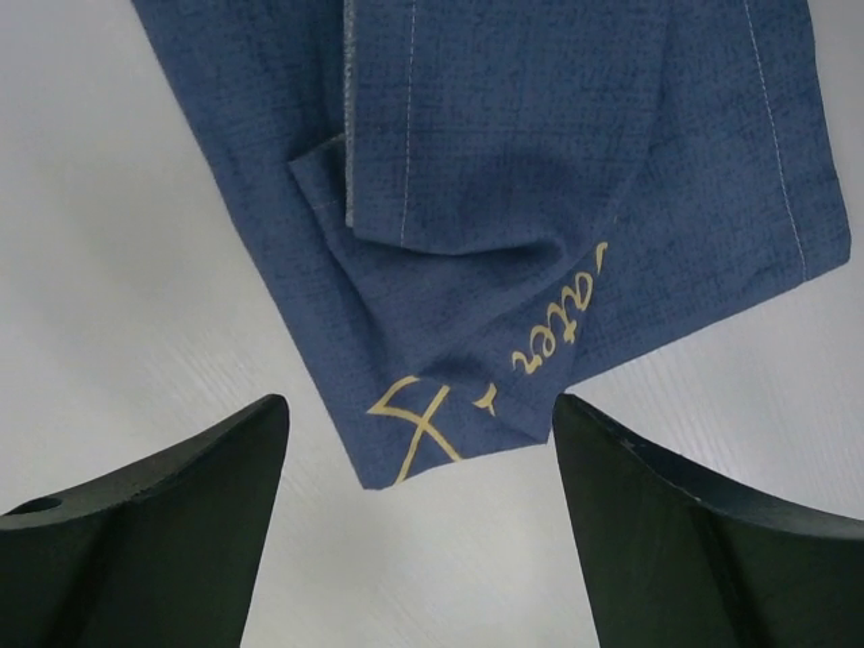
How far is the cloth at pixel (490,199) beyond where the jaws currently end, along the gripper axis? Roughly is fine. -> 0.08 m.
Does the cloth lie left or right of the jaws? -> Right.
